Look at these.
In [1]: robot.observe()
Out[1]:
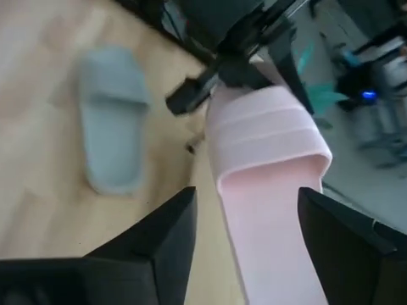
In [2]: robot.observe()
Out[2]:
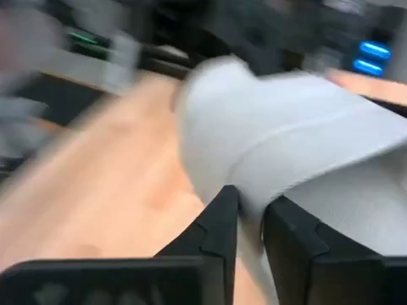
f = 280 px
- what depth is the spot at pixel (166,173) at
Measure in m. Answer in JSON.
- {"answer_m": 0.496}
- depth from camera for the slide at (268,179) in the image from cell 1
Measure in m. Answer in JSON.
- {"answer_m": 0.222}
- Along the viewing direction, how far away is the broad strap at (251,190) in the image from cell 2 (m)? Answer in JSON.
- {"answer_m": 0.098}
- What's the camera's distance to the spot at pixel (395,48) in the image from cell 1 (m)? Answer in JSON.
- {"answer_m": 3.410}
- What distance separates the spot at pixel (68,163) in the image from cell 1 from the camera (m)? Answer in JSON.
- {"answer_m": 0.403}
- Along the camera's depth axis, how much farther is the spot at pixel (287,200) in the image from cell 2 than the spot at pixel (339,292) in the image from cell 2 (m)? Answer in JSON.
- {"answer_m": 0.041}
